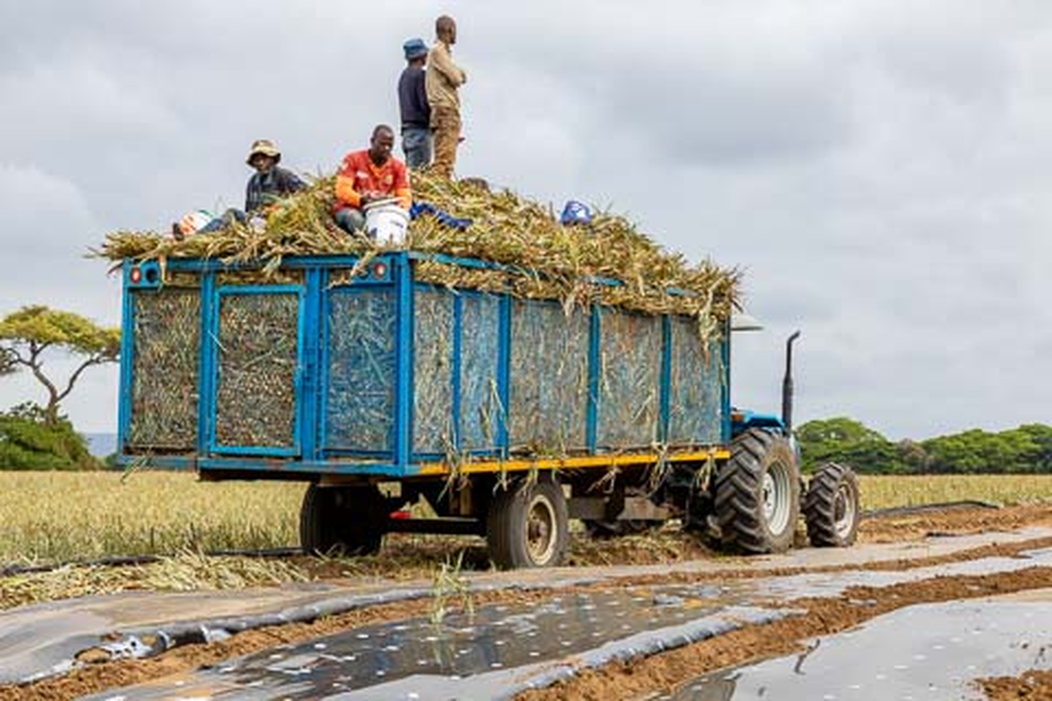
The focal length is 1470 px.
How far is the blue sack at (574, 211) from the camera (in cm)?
1202.7
